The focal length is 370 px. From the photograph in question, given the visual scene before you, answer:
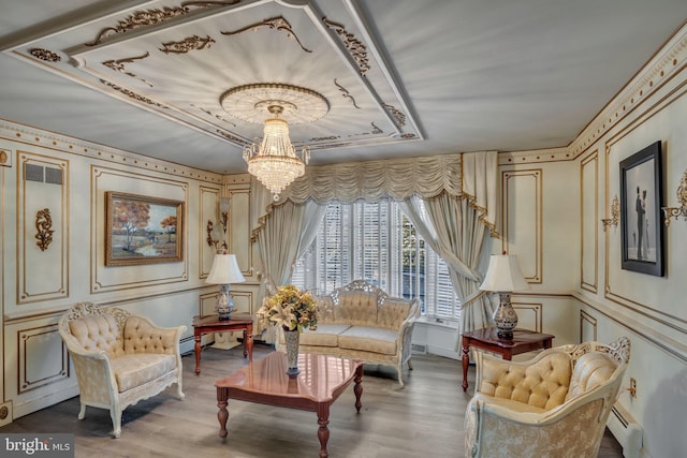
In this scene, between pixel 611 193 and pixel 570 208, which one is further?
pixel 570 208

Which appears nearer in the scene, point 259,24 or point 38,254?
point 259,24

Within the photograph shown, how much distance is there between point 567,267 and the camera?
400 centimetres

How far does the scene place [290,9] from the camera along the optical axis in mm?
1605

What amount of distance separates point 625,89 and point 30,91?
3.88 metres

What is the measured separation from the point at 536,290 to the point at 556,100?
2268 mm

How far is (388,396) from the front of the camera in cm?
352

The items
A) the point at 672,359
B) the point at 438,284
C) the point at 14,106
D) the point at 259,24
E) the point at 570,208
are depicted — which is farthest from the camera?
the point at 438,284

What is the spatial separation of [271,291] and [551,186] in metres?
3.68

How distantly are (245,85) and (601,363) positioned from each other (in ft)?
8.70

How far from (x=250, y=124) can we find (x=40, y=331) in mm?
2606

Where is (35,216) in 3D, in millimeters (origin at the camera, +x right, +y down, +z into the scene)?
(-2699, -113, 3287)

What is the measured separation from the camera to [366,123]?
10.8 feet

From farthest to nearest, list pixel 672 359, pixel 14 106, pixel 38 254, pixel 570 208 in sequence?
pixel 570 208 > pixel 38 254 > pixel 14 106 > pixel 672 359

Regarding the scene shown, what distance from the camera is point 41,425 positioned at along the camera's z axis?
299 centimetres

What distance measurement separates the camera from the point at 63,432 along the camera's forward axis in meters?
2.88

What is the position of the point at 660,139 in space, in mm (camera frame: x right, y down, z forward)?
(1846, -519, 2180)

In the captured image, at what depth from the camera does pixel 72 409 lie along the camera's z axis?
3.29m

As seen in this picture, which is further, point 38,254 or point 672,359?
point 38,254

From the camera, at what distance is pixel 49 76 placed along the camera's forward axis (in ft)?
7.35

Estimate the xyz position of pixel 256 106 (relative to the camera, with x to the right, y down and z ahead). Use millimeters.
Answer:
(-625, -874, 2676)

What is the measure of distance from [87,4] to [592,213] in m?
3.99

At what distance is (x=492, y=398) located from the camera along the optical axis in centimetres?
244
